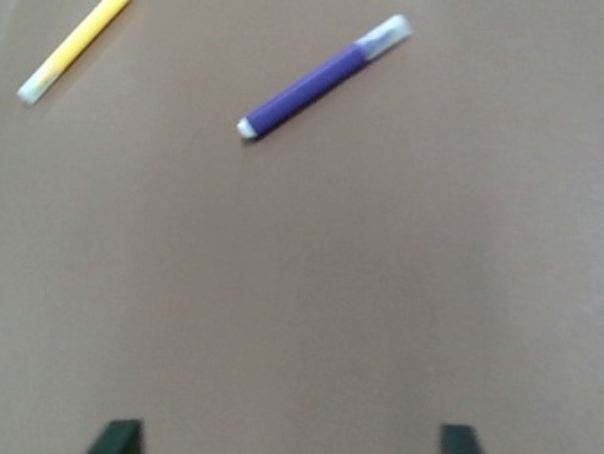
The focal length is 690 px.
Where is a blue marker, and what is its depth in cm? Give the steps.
Pixel: (392, 31)
Edges: (240, 135), (406, 22)
Span in pixels = √((406 - 240)² + (135 - 22)²) = 201 px
Actual span ≈ 13.5 cm
Distance = focal length · actual span / span in pixels = 690 · 13.5 / 201 = 46.3 cm
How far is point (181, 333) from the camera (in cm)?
39.8
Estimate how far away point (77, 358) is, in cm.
41.2
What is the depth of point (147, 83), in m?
0.538
